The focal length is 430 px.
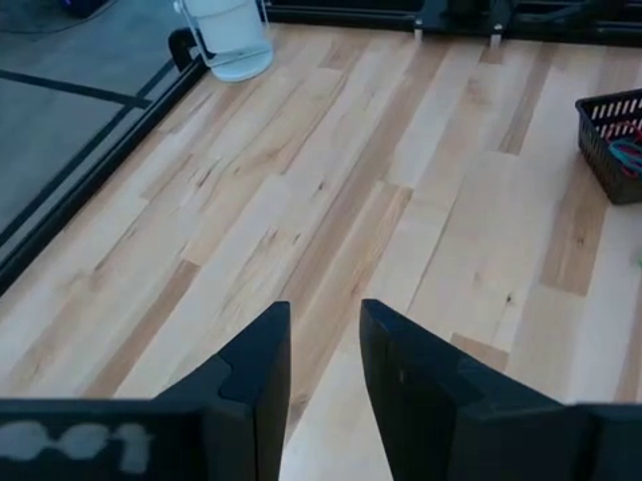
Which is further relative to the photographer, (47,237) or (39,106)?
(39,106)

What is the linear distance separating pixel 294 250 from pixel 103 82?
94.98 inches

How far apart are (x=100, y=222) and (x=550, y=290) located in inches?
20.20

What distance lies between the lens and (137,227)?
52.6 centimetres

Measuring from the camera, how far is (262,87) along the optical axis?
0.65 metres

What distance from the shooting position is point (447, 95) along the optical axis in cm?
56.9

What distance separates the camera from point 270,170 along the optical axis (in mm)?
545

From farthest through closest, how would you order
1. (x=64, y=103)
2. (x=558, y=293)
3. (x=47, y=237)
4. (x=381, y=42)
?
(x=64, y=103) → (x=381, y=42) → (x=47, y=237) → (x=558, y=293)

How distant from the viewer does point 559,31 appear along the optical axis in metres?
0.58

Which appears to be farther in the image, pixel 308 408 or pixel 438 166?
pixel 438 166

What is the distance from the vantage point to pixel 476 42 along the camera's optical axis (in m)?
0.62

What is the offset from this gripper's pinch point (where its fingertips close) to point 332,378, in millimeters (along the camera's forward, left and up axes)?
(270, -7, -101)

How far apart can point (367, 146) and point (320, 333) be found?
0.817 feet

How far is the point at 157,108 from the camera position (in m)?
0.65

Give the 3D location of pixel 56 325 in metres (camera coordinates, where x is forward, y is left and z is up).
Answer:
(0.460, 0.296, -0.095)

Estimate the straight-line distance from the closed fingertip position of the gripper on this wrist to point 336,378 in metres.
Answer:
0.29

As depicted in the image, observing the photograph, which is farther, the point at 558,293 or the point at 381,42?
the point at 381,42

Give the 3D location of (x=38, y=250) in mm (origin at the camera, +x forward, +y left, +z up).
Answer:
(527, 363, -13)

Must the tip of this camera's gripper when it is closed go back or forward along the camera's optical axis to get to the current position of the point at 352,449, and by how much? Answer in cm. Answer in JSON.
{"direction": "forward", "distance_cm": 23.5}

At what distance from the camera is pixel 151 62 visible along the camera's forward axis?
7.823 ft

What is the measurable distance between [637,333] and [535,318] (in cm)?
7.3

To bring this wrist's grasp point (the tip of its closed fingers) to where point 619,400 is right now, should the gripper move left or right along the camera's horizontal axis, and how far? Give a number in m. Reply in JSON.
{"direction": "right", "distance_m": 0.221}

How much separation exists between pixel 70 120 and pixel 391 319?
257.5 centimetres

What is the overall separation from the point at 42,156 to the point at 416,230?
87.52 inches

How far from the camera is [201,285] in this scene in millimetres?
460

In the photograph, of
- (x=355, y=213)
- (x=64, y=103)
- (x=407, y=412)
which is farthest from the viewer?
(x=64, y=103)

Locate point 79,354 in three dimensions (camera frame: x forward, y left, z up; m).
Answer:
(0.434, 0.254, -0.120)
